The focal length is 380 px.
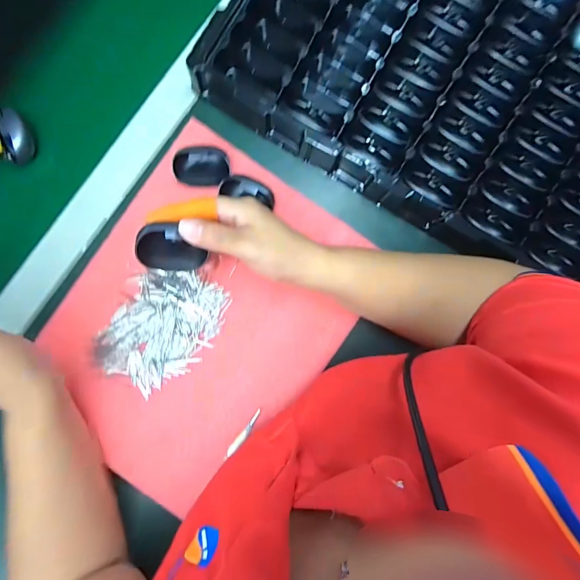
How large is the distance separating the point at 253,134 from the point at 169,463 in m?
0.349

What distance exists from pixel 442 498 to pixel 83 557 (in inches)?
13.65

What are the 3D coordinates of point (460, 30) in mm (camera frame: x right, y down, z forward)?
(175, -266, 394)

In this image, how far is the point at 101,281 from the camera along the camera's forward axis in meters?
0.402

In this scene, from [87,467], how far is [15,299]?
0.628 ft

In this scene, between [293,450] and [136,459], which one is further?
[136,459]

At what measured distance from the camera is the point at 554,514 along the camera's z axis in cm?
14.6

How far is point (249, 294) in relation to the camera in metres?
0.403

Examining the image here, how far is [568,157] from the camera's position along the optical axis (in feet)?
1.280

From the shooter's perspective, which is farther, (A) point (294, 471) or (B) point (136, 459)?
(B) point (136, 459)

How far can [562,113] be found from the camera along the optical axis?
1.307 ft

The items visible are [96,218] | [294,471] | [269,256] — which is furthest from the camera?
[96,218]

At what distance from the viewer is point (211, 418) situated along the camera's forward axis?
0.391 metres

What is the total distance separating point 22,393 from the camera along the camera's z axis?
325mm

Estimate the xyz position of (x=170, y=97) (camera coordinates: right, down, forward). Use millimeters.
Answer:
(-128, -206, 411)

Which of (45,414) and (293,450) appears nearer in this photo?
(293,450)

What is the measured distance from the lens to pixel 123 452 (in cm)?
38.4

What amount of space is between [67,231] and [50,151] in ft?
0.337

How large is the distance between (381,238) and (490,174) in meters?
0.124

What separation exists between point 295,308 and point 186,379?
13.4 cm

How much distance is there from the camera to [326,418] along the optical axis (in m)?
0.287

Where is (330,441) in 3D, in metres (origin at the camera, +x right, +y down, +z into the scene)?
(0.028, 0.106, 0.271)

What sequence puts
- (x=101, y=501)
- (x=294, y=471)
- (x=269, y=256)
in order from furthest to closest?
(x=101, y=501) → (x=269, y=256) → (x=294, y=471)
